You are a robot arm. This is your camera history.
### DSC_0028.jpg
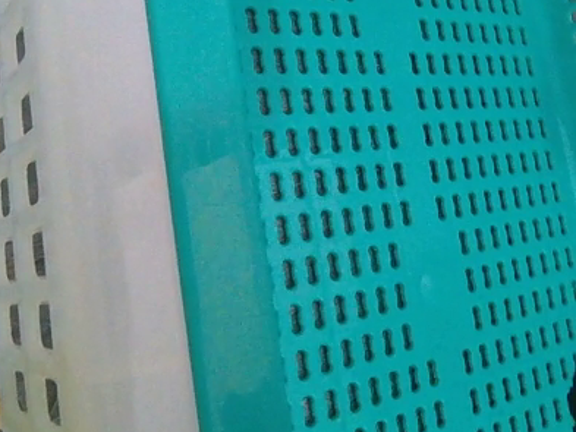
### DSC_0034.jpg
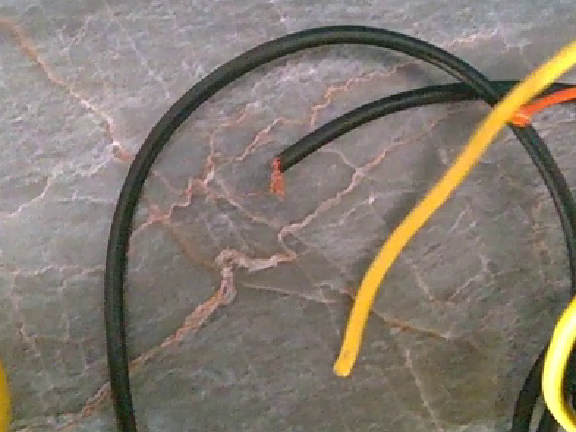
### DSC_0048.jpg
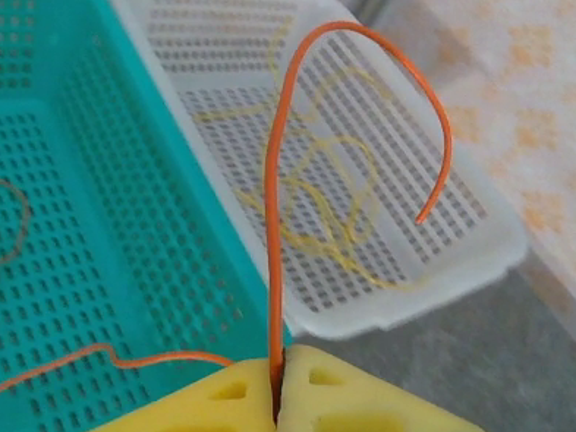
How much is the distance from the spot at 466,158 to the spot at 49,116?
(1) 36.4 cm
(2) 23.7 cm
1
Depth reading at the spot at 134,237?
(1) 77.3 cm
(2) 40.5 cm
2
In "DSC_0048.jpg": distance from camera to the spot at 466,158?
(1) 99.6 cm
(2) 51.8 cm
2
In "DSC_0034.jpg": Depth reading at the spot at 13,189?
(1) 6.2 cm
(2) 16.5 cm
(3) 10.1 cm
3
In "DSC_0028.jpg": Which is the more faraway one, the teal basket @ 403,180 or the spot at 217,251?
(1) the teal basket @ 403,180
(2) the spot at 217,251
1
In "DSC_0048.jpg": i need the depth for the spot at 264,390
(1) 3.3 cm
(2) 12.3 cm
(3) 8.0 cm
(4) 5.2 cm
3
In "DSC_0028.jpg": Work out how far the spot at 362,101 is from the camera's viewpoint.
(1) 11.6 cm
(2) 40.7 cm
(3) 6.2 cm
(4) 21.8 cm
4
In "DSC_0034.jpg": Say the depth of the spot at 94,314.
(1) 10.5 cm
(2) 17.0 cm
1
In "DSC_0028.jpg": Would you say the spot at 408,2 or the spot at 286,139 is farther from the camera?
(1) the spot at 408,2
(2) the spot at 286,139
1
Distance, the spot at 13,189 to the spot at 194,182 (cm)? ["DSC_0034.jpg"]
3.2 cm
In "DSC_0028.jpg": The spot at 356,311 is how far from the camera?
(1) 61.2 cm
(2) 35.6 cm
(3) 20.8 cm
3
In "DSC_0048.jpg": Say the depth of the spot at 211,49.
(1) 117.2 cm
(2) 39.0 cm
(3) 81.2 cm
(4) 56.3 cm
4
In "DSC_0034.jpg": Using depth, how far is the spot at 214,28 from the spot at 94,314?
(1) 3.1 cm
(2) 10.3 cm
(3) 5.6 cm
3
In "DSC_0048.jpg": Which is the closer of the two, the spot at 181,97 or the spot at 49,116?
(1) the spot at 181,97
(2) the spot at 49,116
2
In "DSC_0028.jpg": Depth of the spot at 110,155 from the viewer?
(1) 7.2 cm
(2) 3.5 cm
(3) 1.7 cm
1
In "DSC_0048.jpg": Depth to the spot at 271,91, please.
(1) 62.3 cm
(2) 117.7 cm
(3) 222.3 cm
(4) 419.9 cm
1
